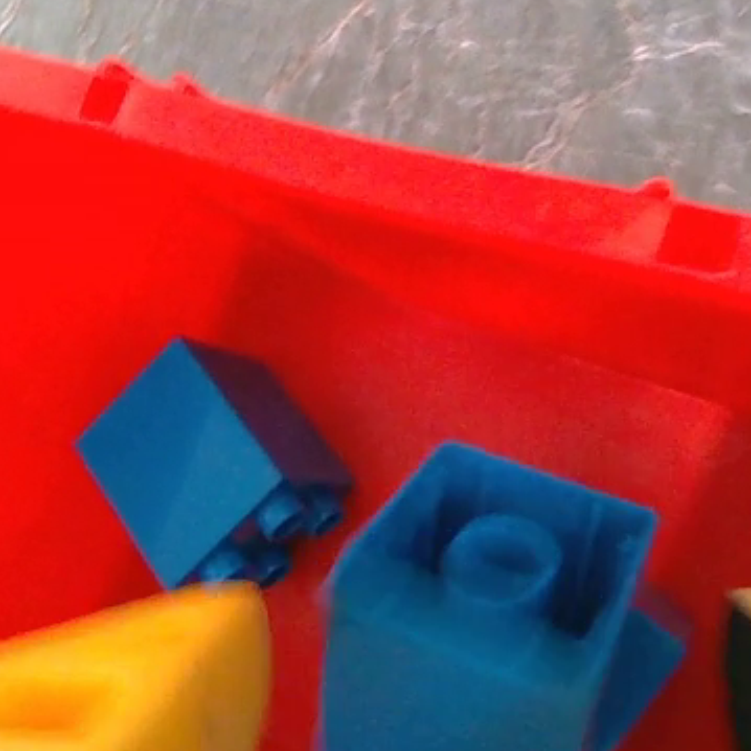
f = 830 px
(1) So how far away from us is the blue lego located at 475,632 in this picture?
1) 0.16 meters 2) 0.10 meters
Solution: 2
